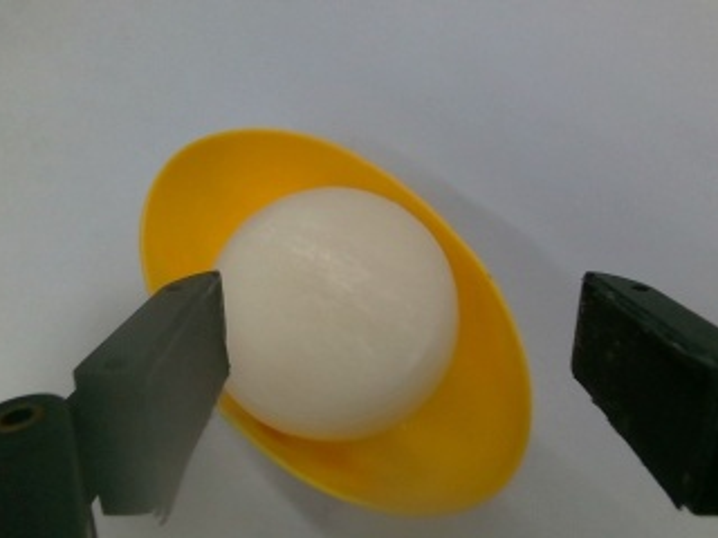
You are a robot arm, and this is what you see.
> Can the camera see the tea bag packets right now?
no
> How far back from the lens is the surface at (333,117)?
21.8 cm
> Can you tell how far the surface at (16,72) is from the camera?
25.2 cm
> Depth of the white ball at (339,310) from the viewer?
9.7 cm
